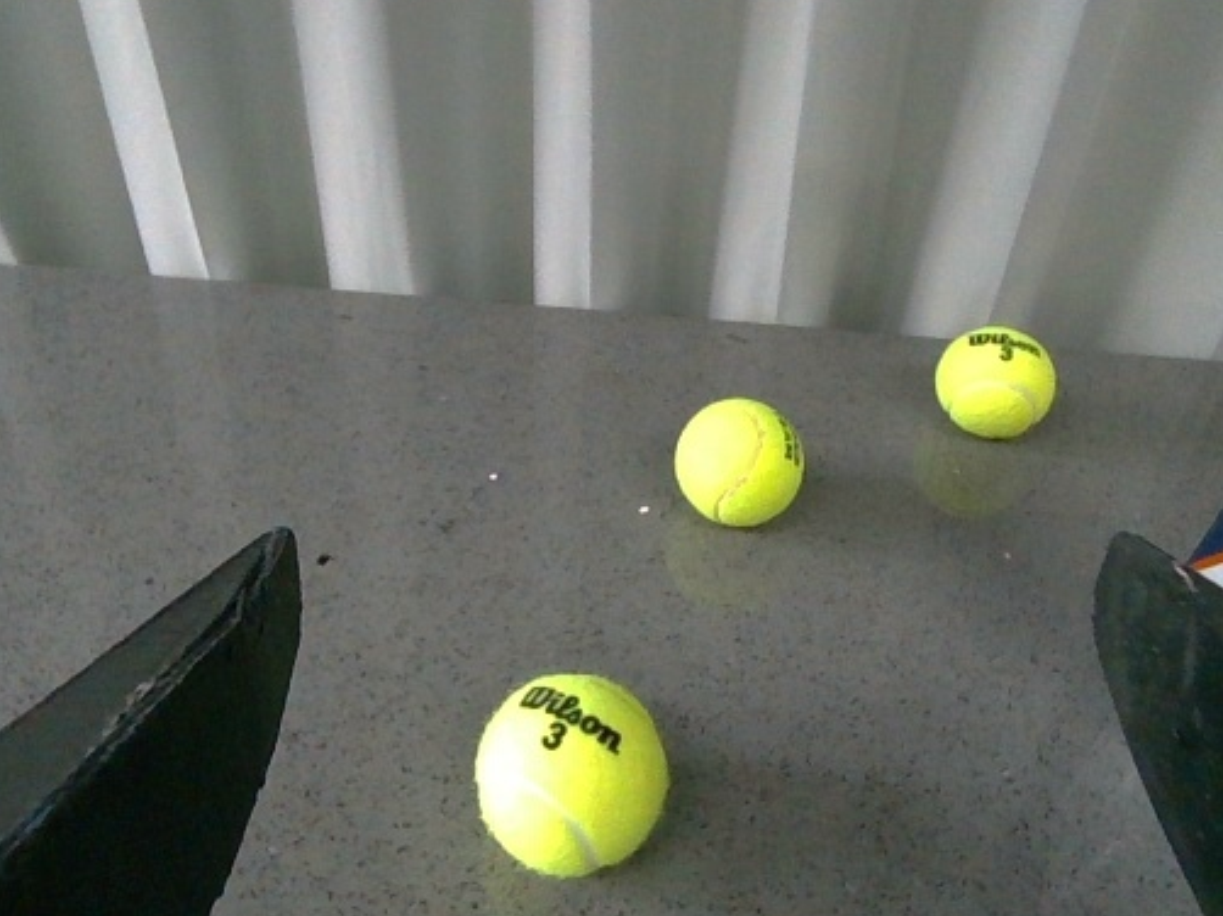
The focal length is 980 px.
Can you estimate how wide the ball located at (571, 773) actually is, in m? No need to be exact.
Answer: 0.07 m
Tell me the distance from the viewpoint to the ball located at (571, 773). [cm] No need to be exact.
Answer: 33 cm
